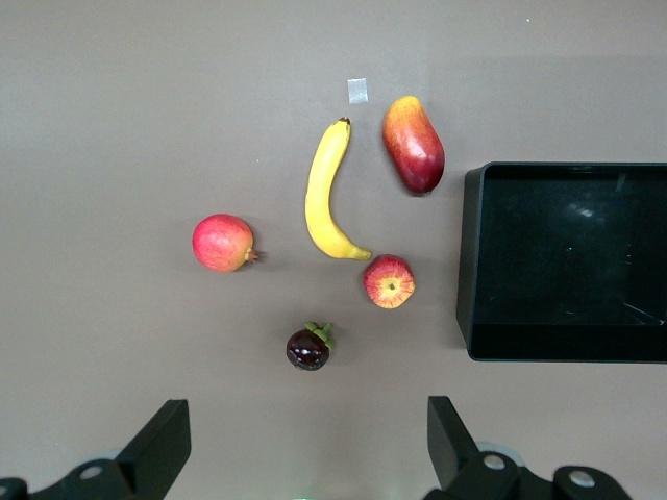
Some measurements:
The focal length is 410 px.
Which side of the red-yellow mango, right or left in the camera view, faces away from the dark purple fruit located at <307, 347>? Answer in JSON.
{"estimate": "right"}
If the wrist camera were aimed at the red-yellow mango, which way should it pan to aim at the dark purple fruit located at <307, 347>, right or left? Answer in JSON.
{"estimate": "left"}
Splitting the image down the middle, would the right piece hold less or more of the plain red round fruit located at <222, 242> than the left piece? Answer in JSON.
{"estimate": "less"}
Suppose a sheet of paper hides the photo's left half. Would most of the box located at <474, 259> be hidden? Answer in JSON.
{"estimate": "no"}
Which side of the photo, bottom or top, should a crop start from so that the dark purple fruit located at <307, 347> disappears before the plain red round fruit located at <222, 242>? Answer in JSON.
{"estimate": "bottom"}
